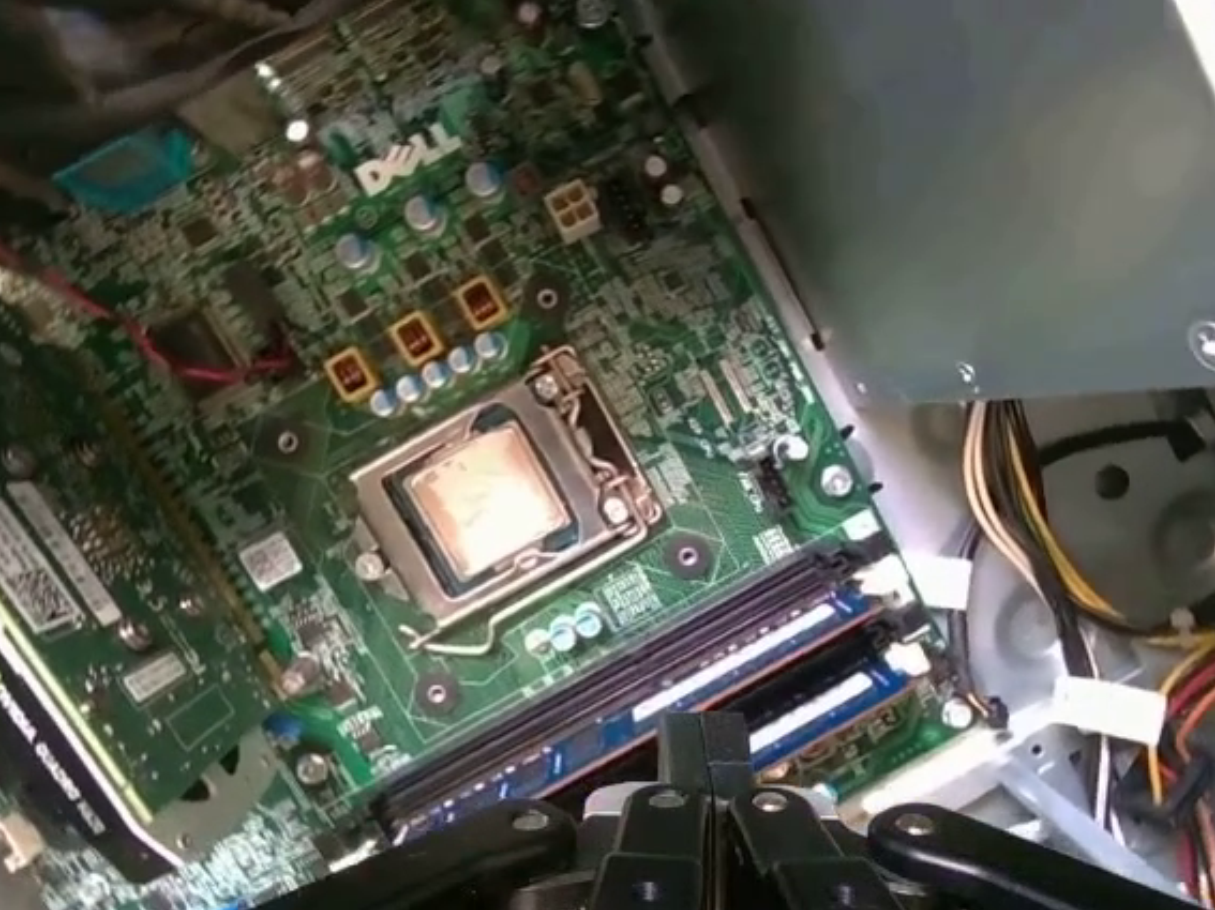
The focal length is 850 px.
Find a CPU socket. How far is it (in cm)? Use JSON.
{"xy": [491, 510], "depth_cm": 21.4}
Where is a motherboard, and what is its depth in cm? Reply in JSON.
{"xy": [397, 450], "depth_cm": 21.2}
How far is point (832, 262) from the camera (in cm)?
19.0
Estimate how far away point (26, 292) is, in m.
0.205
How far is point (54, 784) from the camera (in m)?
0.151
